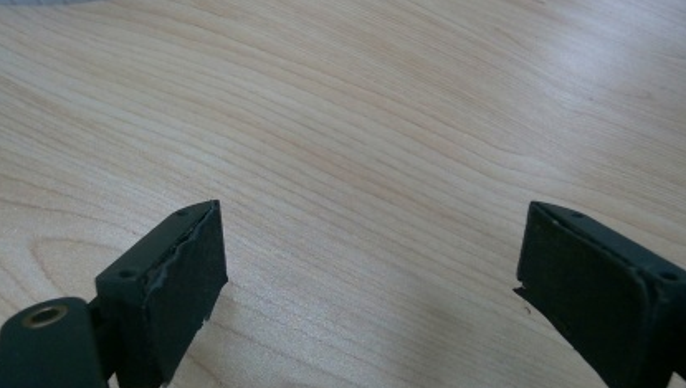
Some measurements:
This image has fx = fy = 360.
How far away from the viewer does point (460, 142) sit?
approx. 0.161 m

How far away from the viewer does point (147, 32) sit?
approx. 0.164 m

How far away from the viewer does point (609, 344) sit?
approx. 0.069 m

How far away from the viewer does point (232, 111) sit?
approx. 0.148 m

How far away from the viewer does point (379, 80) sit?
approx. 0.174 m

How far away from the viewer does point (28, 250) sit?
approx. 0.105 m

